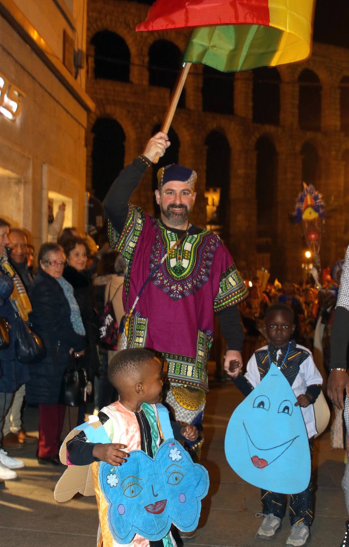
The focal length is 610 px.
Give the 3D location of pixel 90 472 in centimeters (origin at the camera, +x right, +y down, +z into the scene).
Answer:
(-39, 93, 283)

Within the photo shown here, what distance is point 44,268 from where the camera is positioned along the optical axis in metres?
5.71

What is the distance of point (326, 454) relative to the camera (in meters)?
6.14

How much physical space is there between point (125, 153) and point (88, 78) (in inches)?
139

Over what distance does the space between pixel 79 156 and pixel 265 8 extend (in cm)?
992

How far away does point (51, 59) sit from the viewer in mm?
10305

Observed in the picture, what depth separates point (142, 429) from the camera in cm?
280

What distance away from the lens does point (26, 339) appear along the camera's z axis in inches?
201

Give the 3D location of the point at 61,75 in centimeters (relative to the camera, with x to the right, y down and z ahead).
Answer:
(-206, -363, 1111)

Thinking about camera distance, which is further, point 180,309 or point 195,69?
point 195,69

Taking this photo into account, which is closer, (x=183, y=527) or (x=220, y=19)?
(x=183, y=527)

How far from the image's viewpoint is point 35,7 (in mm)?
9844

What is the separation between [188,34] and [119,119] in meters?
4.70

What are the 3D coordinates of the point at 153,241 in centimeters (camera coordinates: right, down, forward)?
(-13, -20, 375)

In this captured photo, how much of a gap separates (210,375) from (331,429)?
223 inches

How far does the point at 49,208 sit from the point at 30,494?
24.0 ft

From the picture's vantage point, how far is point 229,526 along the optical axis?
4.18m

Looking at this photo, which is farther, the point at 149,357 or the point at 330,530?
the point at 330,530

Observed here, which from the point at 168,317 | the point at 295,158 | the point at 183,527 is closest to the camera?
the point at 183,527

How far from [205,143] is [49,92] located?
24082 millimetres

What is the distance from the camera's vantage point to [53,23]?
36.5 feet

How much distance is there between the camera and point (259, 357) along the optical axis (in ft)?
13.7

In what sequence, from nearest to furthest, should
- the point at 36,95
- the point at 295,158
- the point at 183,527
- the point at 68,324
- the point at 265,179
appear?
the point at 183,527 → the point at 68,324 → the point at 36,95 → the point at 295,158 → the point at 265,179
